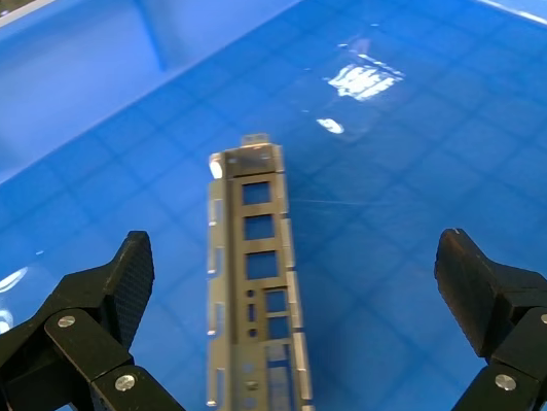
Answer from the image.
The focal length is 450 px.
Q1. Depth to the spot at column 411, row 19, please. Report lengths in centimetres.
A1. Looks like 37.8 centimetres.

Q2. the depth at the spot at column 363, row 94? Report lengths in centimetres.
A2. The camera is 32.9 centimetres from the spot at column 363, row 94.

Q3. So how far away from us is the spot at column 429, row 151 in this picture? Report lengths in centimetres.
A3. Looks like 28.6 centimetres.

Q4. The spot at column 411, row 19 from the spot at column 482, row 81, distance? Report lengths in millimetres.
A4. 95 millimetres

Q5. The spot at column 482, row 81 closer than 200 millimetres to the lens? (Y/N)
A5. N.

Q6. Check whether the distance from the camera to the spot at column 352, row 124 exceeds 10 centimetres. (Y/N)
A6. Y.

